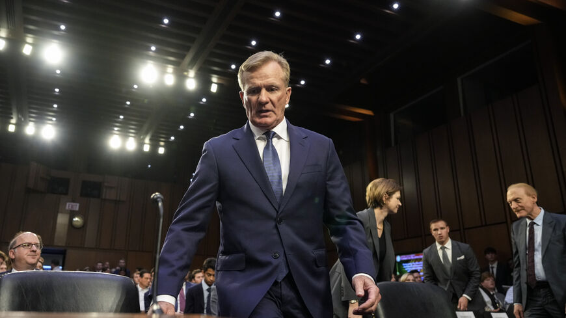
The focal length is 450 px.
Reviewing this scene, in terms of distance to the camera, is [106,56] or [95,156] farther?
[95,156]

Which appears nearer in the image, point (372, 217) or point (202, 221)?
point (202, 221)

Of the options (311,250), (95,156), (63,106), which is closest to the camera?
(311,250)

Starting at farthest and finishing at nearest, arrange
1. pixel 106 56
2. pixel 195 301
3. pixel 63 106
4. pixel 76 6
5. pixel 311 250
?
pixel 63 106 > pixel 106 56 > pixel 76 6 > pixel 195 301 > pixel 311 250

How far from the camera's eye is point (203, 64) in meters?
10.3

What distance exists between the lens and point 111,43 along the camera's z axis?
9508 mm

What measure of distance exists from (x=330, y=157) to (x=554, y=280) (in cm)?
283

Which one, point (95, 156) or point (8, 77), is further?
point (95, 156)

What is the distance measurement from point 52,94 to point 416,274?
10.3 metres

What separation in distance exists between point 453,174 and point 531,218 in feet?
20.6

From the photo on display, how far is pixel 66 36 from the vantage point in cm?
935

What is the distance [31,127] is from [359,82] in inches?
407

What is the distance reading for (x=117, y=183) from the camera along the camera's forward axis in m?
15.9

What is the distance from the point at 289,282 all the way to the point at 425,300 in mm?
917

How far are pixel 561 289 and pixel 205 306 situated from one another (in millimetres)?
3980

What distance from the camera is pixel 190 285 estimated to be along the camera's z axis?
24.1 feet

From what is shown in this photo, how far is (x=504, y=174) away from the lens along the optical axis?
878 centimetres

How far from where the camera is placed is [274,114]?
1.59 m

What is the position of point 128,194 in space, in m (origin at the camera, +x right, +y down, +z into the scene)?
(-5.55, 1.26, 16.08)

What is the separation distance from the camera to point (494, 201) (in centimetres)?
893

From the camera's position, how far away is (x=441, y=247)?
5027mm

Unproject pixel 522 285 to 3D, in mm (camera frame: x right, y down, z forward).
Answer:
(2010, 1064, 3754)

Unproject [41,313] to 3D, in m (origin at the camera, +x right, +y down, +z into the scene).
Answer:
(-0.37, 0.24, 0.69)
